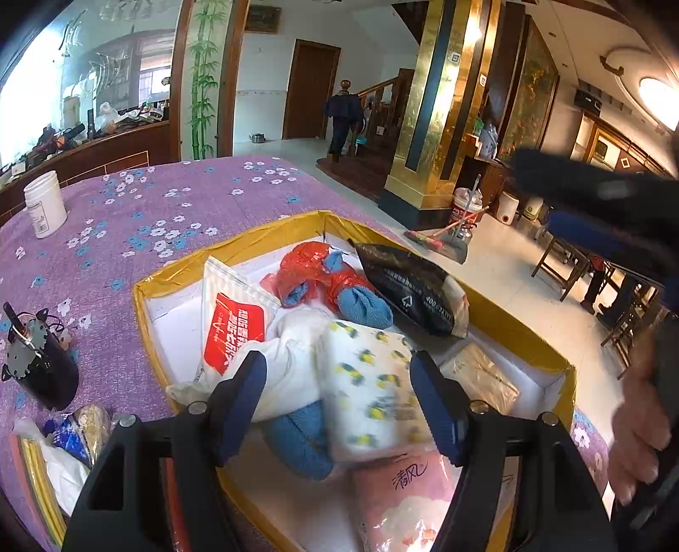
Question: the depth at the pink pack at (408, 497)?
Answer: 0.099 m

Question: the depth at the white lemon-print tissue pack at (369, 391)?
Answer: 0.117 m

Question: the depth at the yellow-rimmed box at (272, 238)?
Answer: 0.262 m

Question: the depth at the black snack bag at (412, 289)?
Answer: 0.203 m

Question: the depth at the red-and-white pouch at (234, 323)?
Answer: 0.165 m

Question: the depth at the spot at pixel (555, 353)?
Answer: 0.164 m

